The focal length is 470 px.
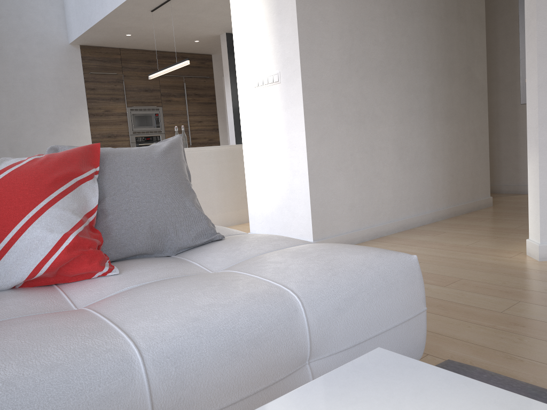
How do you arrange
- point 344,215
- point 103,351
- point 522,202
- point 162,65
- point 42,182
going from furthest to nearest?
point 162,65 > point 522,202 > point 344,215 > point 42,182 > point 103,351

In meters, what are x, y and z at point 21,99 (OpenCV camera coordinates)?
(-3.42, -1.43, 6.44)

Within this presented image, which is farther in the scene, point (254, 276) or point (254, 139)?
point (254, 139)

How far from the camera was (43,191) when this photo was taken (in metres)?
1.38

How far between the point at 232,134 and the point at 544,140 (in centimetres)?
494

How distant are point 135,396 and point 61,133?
6.66 meters

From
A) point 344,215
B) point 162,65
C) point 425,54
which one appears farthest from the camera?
point 162,65

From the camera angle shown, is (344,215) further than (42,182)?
Yes

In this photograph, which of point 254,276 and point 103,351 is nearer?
point 103,351

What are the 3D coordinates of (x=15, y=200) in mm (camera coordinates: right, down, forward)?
(-727, -11, 1334)

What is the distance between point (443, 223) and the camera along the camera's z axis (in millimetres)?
4140

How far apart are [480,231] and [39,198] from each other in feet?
10.8

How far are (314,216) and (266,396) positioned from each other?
2.32 m

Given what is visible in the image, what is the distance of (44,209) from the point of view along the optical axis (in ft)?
4.44

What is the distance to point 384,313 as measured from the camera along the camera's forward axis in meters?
1.33

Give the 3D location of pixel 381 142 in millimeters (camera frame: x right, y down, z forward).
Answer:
(861, -495, 3769)

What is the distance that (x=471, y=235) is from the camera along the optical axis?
11.7 feet

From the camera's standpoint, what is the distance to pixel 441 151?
14.2ft

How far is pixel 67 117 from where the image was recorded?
681 cm

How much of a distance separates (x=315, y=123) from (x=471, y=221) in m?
1.82

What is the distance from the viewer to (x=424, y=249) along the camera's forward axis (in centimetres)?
327

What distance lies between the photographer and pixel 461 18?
4440 millimetres

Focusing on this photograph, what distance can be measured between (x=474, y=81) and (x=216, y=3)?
299 cm
